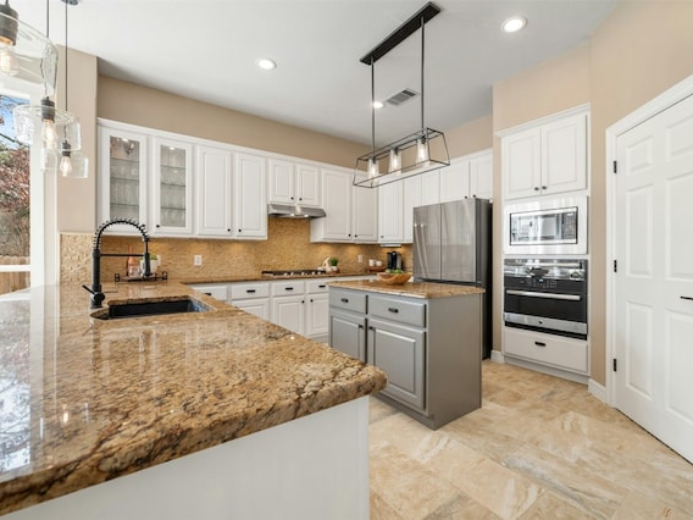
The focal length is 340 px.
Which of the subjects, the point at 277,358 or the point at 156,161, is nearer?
the point at 277,358

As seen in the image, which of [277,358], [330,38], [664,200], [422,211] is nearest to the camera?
[277,358]

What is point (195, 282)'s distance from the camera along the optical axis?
142 inches

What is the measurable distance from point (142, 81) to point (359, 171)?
9.40ft

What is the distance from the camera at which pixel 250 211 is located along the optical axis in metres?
4.13

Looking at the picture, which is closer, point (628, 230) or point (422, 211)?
point (628, 230)

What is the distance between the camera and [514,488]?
5.27 feet

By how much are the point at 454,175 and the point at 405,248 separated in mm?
1514

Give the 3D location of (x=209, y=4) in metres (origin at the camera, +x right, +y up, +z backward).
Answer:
(-1.00, 1.87, -2.52)

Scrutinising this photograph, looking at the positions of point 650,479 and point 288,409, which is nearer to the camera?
point 288,409

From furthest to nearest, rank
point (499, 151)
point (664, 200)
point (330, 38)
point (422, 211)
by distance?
point (422, 211) > point (499, 151) > point (330, 38) > point (664, 200)

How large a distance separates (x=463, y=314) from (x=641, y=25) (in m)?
2.28

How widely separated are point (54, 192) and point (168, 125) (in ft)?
4.41

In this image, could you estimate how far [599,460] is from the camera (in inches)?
70.4

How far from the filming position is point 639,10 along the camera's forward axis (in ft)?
7.15

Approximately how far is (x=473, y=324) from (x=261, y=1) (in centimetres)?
281

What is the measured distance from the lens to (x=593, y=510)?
145cm

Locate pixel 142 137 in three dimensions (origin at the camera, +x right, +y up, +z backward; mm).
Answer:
(-2054, 1239, -3520)

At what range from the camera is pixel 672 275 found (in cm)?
189

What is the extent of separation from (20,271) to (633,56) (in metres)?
5.04

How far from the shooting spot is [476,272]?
3514 millimetres

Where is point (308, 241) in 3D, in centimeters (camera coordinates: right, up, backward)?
(-55, 28, -499)

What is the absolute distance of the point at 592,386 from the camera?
105 inches
